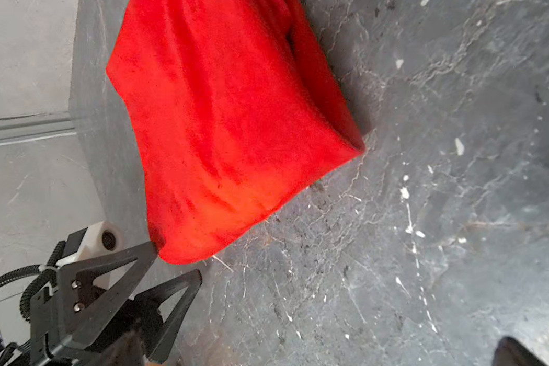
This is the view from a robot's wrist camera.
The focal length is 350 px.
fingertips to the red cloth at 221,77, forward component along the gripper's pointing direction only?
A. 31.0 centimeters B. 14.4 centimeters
B
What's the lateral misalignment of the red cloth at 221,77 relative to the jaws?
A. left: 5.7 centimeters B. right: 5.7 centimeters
A
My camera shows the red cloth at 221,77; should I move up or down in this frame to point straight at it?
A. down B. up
B
